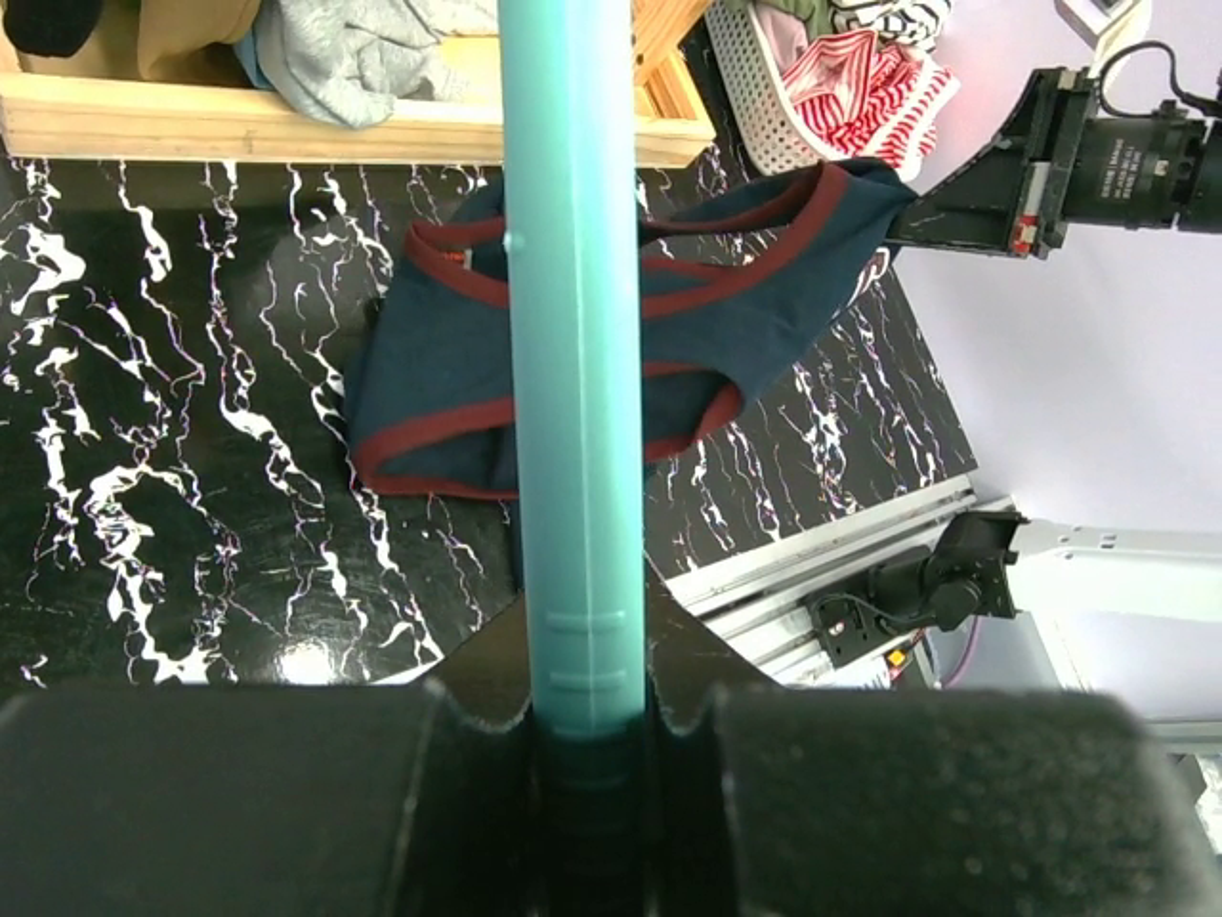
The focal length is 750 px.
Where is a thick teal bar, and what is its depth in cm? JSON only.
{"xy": [566, 48], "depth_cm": 5.9}
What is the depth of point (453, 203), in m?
0.598
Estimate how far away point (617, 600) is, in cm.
6.9
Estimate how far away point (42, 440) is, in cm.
39.8
